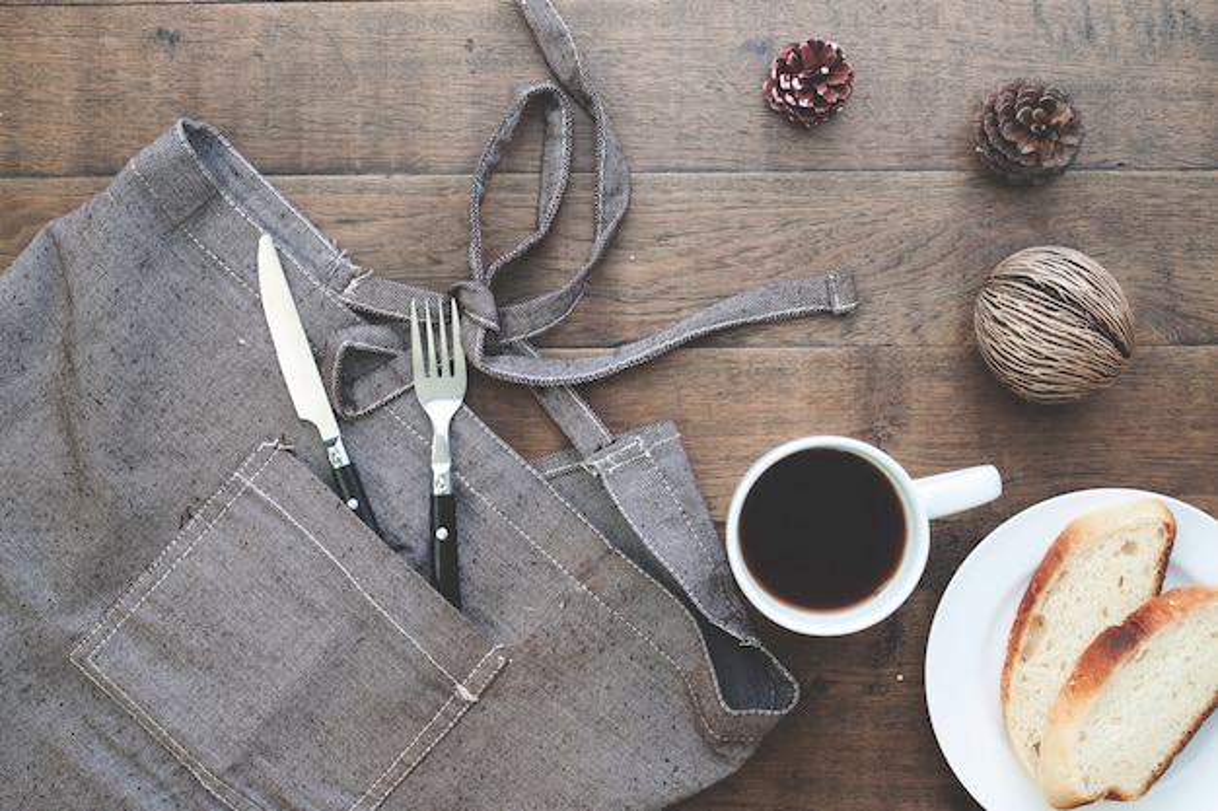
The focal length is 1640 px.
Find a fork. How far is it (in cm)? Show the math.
Pixel: (438, 411)
Opposite edges: (427, 302), (450, 601)
Size in pixels = sqrt((450 - 427)**2 + (601 - 302)**2) = 300 px
True size ~ 13.7 cm
Distance from the camera = focal length * true size / size in pixels = 1640 * 13.7 / 300 = 74.9 cm
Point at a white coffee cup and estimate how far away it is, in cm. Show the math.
Pixel: (833, 529)
Opposite edges: (732, 566), (1001, 479)
Size in pixels = sqrt((1001 - 732)**2 + (566 - 479)**2) = 283 px
True size ~ 12.3 cm
Distance from the camera = focal length * true size / size in pixels = 1640 * 12.3 / 283 = 71.3 cm
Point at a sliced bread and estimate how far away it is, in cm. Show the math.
Pixel: (1078, 607)
Opposite edges: (1006, 732), (1146, 498)
Size in pixels = sqrt((1146 - 1006)**2 + (732 - 498)**2) = 273 px
True size ~ 12.2 cm
Distance from the camera = focal length * true size / size in pixels = 1640 * 12.2 / 273 = 73.3 cm
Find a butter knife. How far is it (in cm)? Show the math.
Pixel: (306, 378)
Opposite edges: (259, 242), (372, 529)
Size in pixels = sqrt((372 - 259)**2 + (529 - 242)**2) = 308 px
True size ~ 14.0 cm
Distance from the camera = focal length * true size / size in pixels = 1640 * 14.0 / 308 = 74.5 cm
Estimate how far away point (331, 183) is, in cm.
76.8
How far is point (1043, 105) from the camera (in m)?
0.753
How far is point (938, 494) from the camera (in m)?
0.706
